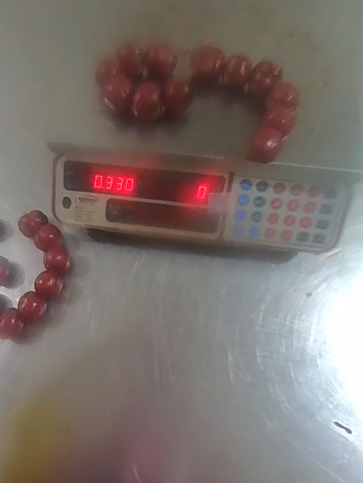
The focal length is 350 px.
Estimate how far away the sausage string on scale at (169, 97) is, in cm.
38.9
